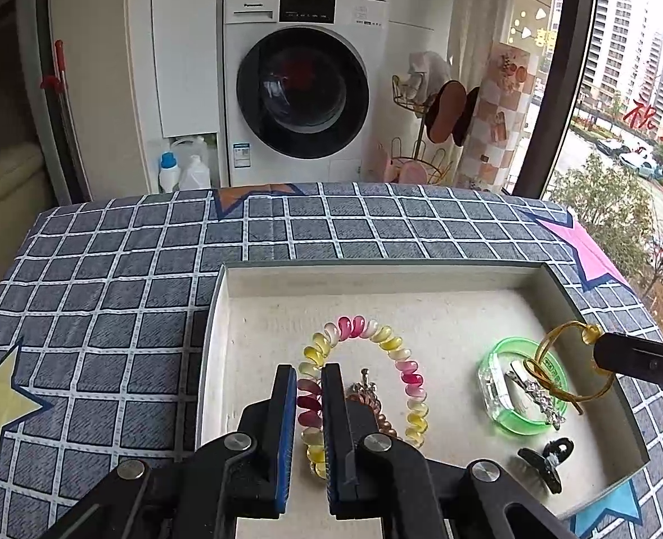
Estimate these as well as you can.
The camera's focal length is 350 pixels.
So is pixel (x=432, y=104) further from the camera than 77 cm, would you say? (yes/no) Yes
Has pixel (x=261, y=89) got more than 200 cm of space between it and the camera? (yes/no) No
please estimate depth for pixel (x=432, y=73)
(in cm) Tell me briefly. About 110.7 cm from the camera.
